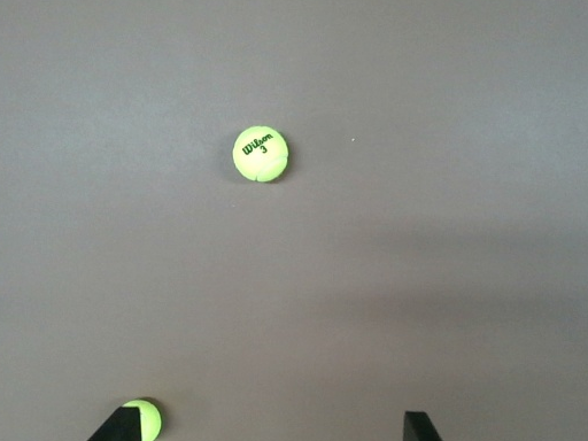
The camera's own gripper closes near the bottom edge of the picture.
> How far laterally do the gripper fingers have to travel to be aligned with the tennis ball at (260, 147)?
4.0 centimeters left.
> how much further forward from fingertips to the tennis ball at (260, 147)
About 38.7 centimeters.
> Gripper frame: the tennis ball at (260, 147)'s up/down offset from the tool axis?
17.3 centimeters up.
